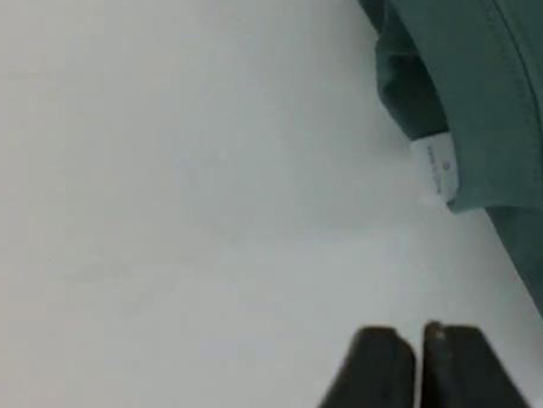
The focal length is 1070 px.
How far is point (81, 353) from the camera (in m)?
0.33
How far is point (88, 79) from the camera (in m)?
0.33
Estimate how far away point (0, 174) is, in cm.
33.1
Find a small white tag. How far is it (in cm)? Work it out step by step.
Pixel: (434, 154)
Edge pixels: (429, 136), (446, 205)
Apparent size = sqrt((446 - 429)^2 + (205 - 136)^2) = 71 px
True size: about 2.1 cm
Depth = focal length * true size / apparent size = 1070 * 2.1 / 71 = 31.6 cm
